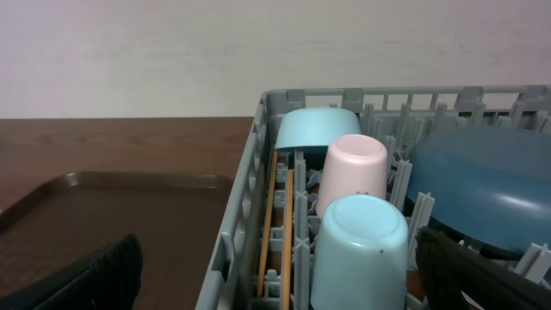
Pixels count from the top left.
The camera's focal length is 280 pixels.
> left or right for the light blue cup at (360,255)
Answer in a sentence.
To grasp the light blue cup at (360,255), the jaws have to slide right.
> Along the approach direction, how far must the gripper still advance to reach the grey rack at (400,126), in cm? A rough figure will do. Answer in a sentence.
Counting only the direction the gripper points, the grey rack at (400,126) is ahead of the jaw tips by 35 cm.
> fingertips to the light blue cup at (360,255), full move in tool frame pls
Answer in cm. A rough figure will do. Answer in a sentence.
Go 5 cm to the right, 6 cm down and 6 cm forward.
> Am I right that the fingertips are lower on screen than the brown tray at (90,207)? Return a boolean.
True.
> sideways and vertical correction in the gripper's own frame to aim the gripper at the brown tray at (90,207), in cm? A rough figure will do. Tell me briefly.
You'd move 25 cm to the left and 15 cm down.
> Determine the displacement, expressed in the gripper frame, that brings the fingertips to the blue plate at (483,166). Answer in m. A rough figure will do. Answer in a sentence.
You'd move 0.19 m to the right, 0.04 m down and 0.15 m forward.
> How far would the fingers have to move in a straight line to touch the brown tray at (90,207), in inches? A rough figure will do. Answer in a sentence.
The brown tray at (90,207) sits 15 in from the gripper's fingertips.
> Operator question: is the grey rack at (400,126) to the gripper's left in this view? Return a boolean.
False
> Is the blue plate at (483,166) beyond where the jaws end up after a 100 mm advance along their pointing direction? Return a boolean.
True
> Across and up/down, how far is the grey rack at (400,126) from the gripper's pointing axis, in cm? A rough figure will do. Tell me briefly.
Go 20 cm to the right and 7 cm down.
